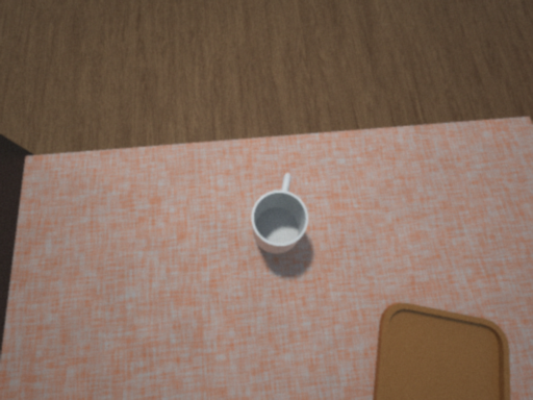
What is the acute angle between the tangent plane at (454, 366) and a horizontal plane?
Approx. 0°

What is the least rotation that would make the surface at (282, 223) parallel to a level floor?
Approx. 0°

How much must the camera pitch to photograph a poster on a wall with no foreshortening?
Approx. 74°

